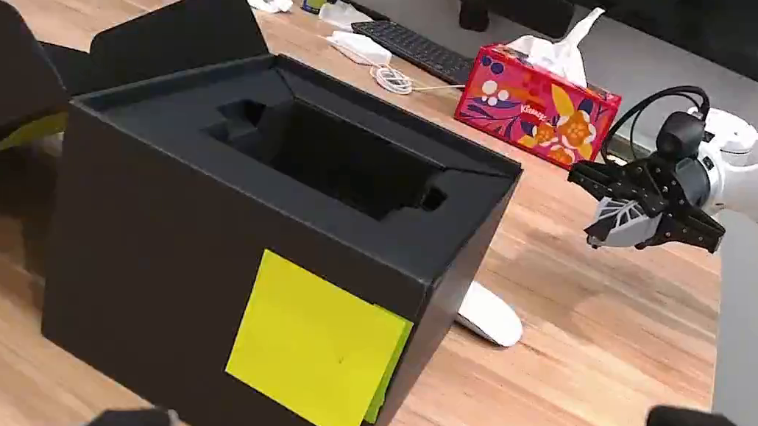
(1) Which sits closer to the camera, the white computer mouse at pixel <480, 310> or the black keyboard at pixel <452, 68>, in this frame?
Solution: the white computer mouse
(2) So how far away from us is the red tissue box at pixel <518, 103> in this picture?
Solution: 108.8cm
